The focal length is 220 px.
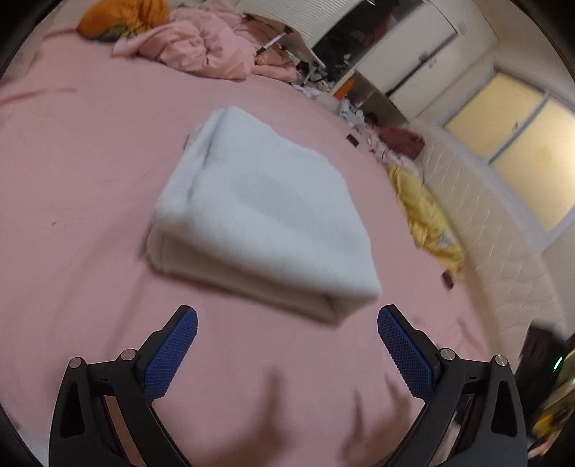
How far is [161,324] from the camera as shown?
0.126 m

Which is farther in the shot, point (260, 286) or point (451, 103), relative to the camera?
point (451, 103)

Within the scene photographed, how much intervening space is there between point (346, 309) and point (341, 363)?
2.39 inches

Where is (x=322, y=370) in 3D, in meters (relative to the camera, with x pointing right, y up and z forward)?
(0.033, -0.118, 0.180)

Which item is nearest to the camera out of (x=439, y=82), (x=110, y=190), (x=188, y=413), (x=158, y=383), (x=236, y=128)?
(x=158, y=383)

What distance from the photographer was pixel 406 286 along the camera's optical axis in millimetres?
406

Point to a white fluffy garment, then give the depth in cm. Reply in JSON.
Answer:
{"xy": [259, 216], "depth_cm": 16.8}

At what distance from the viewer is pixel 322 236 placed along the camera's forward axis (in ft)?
0.659

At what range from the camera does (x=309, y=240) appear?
0.190 metres

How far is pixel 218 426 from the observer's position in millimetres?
102

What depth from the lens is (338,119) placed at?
49.57 inches

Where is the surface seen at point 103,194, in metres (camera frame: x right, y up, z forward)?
(-0.160, 0.043, 0.140)

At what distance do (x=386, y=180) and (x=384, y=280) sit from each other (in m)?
0.726

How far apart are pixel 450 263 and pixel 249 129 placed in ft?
2.999

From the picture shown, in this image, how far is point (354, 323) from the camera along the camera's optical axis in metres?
0.249

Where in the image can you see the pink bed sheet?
(72, 216)

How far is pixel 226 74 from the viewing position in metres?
0.502

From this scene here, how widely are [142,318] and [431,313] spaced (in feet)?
1.763

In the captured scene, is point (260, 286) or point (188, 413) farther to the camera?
point (260, 286)
